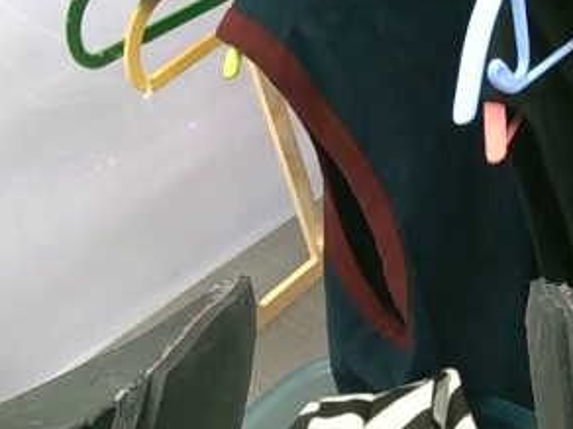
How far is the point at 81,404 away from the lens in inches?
3.56

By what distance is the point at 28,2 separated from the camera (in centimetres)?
86.0

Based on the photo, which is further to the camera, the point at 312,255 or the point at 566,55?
the point at 312,255

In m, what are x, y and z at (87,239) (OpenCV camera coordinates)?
(-0.238, 0.031, 0.986)

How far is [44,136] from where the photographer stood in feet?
3.00

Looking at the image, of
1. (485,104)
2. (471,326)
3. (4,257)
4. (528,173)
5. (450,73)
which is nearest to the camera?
(485,104)

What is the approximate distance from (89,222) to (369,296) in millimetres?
528

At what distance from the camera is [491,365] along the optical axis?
573 mm

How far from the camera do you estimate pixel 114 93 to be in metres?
0.95

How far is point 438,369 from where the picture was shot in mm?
544

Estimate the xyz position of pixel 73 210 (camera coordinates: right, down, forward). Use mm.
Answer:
(-248, -5, 964)

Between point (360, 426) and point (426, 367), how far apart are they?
63 millimetres

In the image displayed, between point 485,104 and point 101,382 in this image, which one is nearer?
point 101,382

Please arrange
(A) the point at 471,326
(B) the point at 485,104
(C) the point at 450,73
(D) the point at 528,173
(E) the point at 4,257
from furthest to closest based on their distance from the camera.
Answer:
1. (E) the point at 4,257
2. (A) the point at 471,326
3. (C) the point at 450,73
4. (D) the point at 528,173
5. (B) the point at 485,104

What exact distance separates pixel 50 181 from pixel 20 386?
0.26 metres

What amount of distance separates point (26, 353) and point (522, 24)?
810 millimetres

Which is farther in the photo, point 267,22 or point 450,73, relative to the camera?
point 450,73

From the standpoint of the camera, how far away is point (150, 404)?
0.309ft

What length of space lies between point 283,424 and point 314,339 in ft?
0.59

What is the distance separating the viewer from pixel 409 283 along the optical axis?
1.653ft

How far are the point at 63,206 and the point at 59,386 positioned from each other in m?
0.89

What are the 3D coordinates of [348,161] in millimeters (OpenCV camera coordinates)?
(39, -32, 467)

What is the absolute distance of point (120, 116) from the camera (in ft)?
3.16
